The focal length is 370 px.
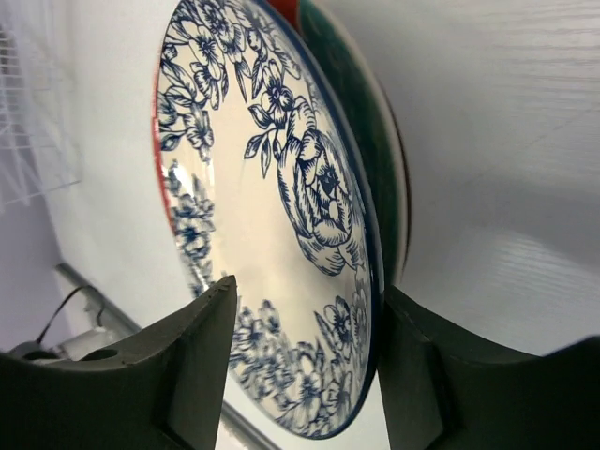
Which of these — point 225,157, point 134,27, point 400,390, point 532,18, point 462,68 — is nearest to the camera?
point 400,390

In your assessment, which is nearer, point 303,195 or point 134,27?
point 303,195

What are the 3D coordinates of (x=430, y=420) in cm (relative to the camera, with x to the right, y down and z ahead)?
(2.6, 3.9, 7.5)

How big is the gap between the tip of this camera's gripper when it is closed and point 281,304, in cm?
5.4

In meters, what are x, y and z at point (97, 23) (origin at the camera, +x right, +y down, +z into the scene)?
(-0.221, -0.218, 0.390)

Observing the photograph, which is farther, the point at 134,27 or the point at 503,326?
the point at 134,27

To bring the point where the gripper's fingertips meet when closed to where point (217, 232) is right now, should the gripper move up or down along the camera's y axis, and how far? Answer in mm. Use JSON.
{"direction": "up", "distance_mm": 20}

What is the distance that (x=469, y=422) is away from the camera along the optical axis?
0.198 ft

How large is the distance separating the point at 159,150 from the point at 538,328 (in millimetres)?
243

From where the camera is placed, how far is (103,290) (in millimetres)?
663

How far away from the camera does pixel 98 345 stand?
645 mm

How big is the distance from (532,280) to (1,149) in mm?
917

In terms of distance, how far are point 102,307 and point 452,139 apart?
69.5 centimetres

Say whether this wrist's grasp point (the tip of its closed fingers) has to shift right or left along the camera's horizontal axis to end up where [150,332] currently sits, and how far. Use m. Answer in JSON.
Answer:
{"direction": "left", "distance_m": 0.036}

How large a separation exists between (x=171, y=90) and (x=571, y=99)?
216 mm

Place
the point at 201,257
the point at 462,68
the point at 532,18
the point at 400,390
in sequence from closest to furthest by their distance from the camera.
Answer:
the point at 400,390 < the point at 532,18 < the point at 462,68 < the point at 201,257

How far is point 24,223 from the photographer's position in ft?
2.606

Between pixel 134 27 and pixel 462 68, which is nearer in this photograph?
pixel 462 68

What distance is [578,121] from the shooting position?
5.68 inches

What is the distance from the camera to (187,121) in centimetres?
23.8

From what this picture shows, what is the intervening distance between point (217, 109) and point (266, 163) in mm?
59

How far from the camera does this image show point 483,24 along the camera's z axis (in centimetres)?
15.6

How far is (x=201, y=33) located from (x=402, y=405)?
190 millimetres

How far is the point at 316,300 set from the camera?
0.173 meters

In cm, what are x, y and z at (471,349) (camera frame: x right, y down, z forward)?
(3.4, 2.5, 7.4)

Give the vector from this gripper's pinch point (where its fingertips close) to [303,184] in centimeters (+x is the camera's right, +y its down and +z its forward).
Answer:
(0.1, -4.2, 0.9)

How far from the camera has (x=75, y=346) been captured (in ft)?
2.069
